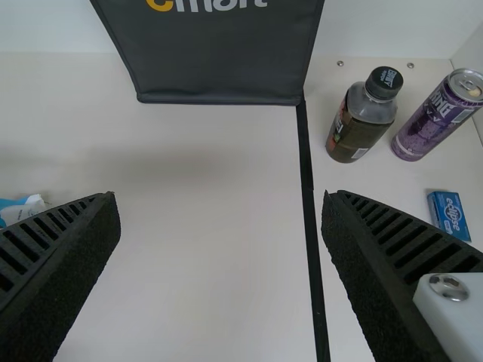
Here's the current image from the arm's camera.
<question>Which is at a greater distance from the camera, the small blue box or the purple can?</question>
<answer>The small blue box</answer>
<question>is the bottle located at (366, 113) thinner than 0.096 m across
Yes or no?</question>
<answer>Yes</answer>
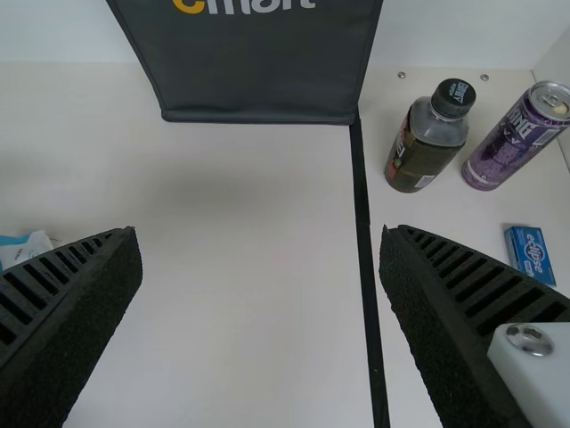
<question>Which is at a greater distance from the camera, the purple can or the small blue box?</question>
<answer>The small blue box</answer>
